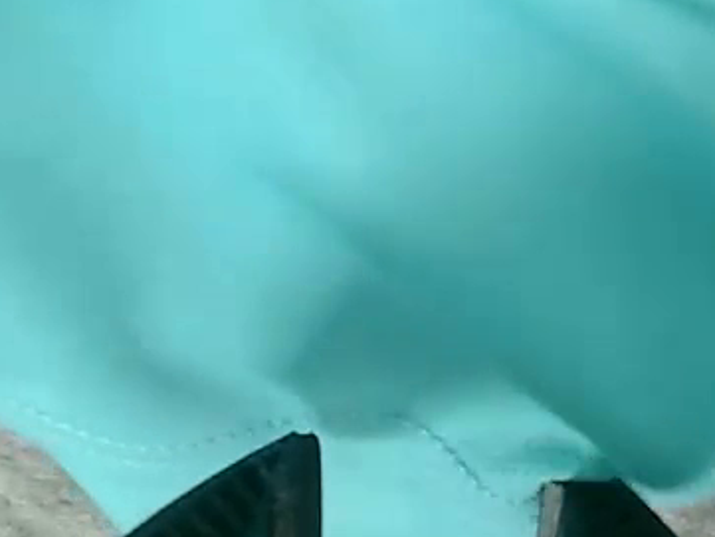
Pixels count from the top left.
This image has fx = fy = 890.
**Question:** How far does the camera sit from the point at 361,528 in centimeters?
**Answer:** Somewhere near 14.7 cm.

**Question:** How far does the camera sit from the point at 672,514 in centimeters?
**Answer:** Somewhere near 13.9 cm.

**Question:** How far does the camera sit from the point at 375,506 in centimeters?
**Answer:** Somewhere near 14.3 cm.

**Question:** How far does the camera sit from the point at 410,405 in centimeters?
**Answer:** Somewhere near 12.8 cm.

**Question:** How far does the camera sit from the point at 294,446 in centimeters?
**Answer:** Somewhere near 12.5 cm.

